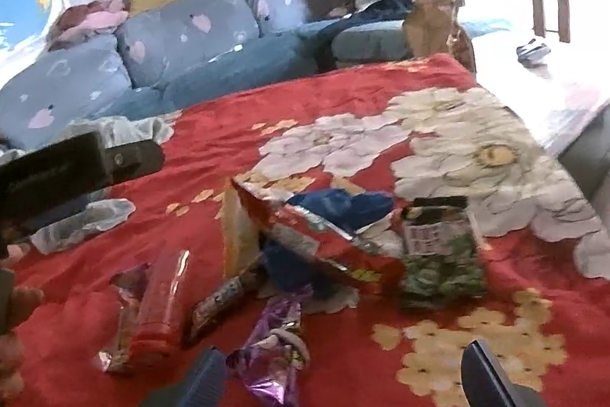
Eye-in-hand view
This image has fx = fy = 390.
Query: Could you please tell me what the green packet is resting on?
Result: A red floral cloth
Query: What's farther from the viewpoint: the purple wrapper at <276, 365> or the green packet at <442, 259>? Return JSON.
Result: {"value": "green packet"}
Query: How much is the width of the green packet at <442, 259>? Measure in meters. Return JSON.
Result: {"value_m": 0.045}
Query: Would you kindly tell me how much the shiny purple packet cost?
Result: I'm sorry, but the photo can't show how much it cost.
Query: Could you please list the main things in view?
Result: There are several colourful wrappers and packets, a red cylindrical object, a dark blue item, clear plastic, a black object held at the left, a floral cloth and a blue sofa.
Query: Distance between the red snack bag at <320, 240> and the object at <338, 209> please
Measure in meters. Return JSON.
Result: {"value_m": 0.029}
